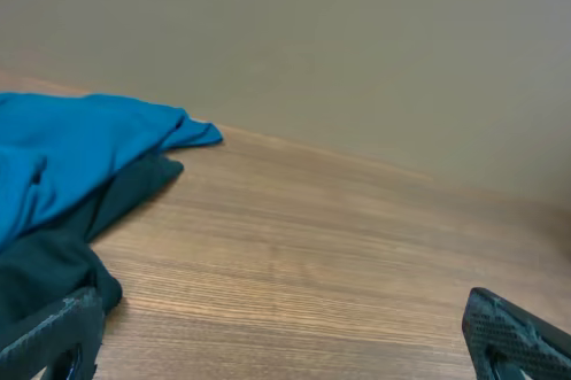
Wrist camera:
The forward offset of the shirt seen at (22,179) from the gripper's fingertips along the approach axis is 20 cm.
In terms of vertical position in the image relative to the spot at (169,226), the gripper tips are further down.
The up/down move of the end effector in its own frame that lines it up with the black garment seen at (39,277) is 9 cm down.
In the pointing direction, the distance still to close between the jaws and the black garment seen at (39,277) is 11 cm.
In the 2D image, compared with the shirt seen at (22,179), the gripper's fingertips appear lower.
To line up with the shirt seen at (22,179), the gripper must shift left.
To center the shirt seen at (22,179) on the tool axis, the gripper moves 22 cm left and 7 cm down.
